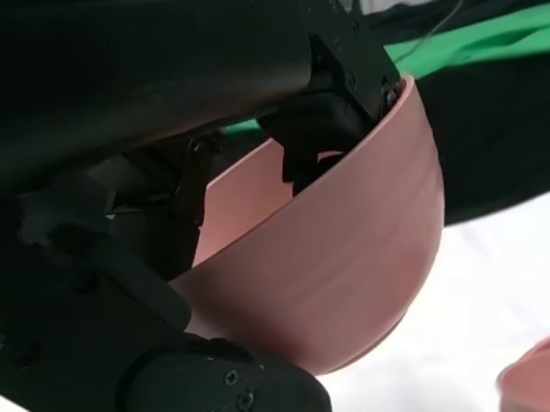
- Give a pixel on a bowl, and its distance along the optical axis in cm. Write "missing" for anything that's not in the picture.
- 335,245, 12.4 centimetres
